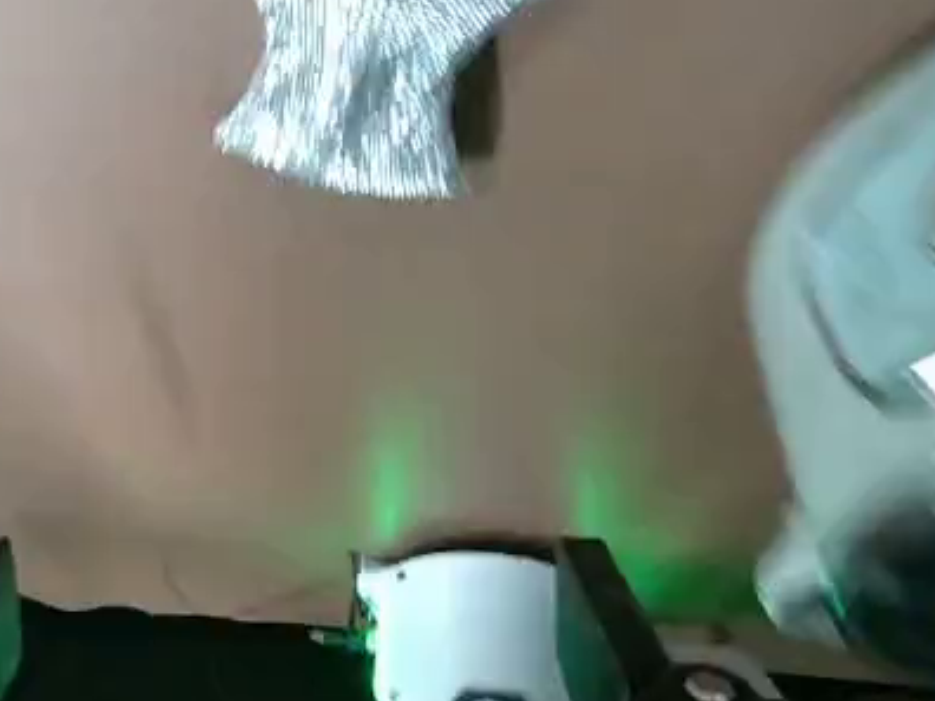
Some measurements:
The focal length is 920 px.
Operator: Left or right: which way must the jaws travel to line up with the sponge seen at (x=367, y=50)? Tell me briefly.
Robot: My answer: right.
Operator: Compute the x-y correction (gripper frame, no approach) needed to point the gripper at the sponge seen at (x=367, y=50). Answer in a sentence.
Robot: It's 15 millimetres right and 93 millimetres up.
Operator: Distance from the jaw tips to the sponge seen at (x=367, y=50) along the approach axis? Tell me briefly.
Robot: 131 millimetres or so.
